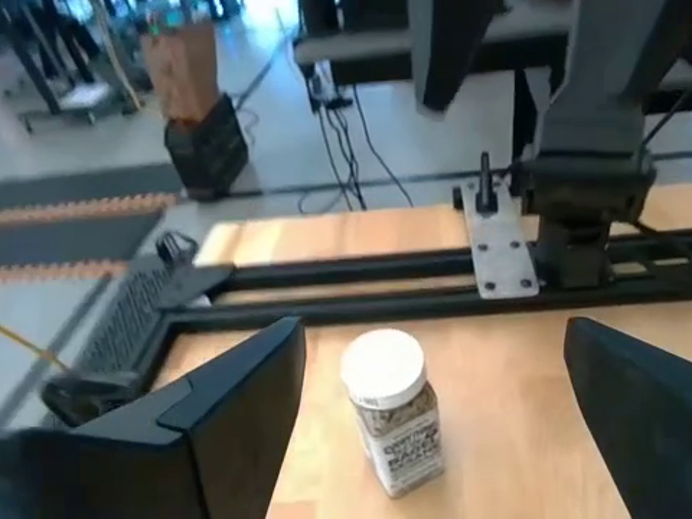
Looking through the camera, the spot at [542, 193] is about 31.5 centimeters away.
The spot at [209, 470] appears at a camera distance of 6.6 centimeters.
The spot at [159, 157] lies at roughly 277.0 centimeters from the camera.
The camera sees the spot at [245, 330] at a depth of 43.5 centimeters.
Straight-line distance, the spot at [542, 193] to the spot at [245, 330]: 28.0 centimeters.
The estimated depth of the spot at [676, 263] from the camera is 37.9 centimeters.
